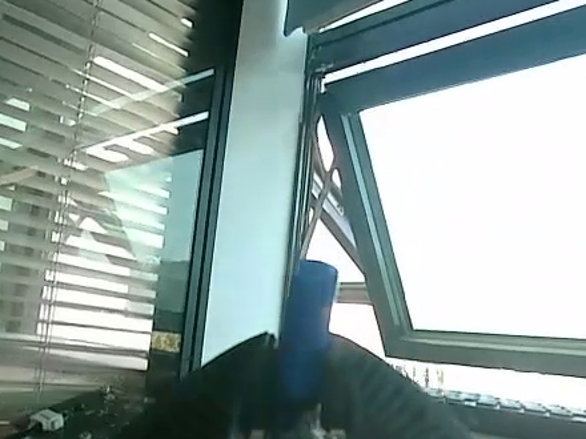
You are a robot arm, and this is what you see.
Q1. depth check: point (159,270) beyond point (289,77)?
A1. no

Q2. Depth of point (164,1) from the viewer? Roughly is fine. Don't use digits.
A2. eight hundred twenty-six millimetres

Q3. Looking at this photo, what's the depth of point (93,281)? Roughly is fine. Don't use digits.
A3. seven hundred thirty-nine millimetres

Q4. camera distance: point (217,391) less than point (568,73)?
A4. yes

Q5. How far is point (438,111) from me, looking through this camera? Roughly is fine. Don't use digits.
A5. eight hundred seventy-two millimetres

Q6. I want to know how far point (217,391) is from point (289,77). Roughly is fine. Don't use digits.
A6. eight hundred eighty-four millimetres

